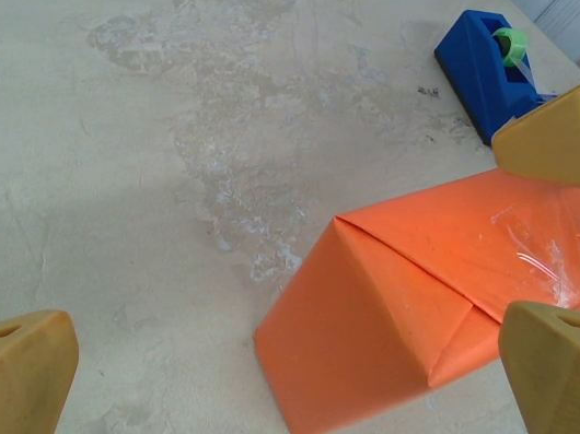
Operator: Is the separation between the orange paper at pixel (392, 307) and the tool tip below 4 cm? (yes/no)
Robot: No.
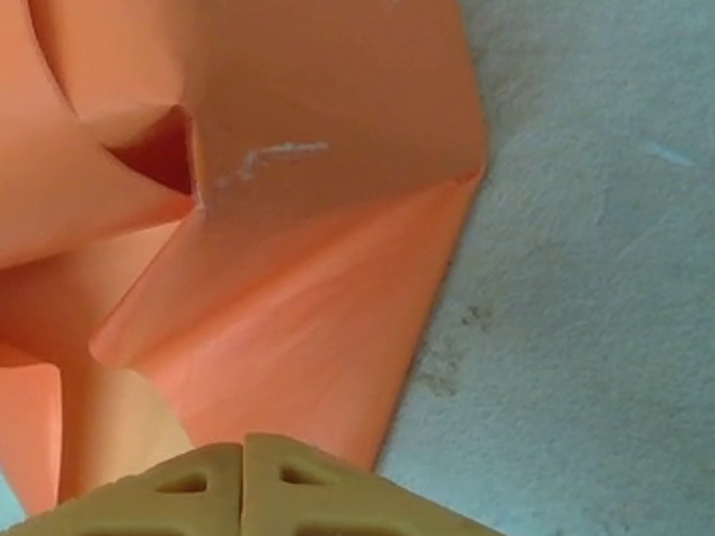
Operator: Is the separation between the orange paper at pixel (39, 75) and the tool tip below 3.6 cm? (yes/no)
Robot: No.
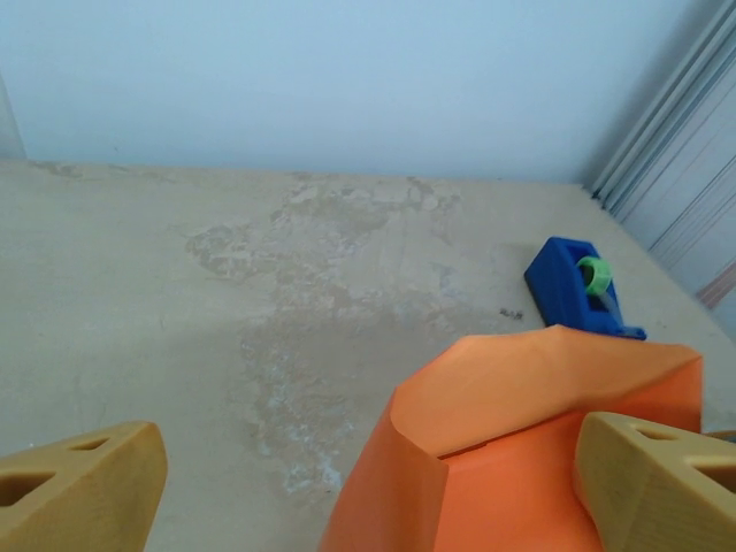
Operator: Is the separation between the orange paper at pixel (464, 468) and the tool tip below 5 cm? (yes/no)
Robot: No.
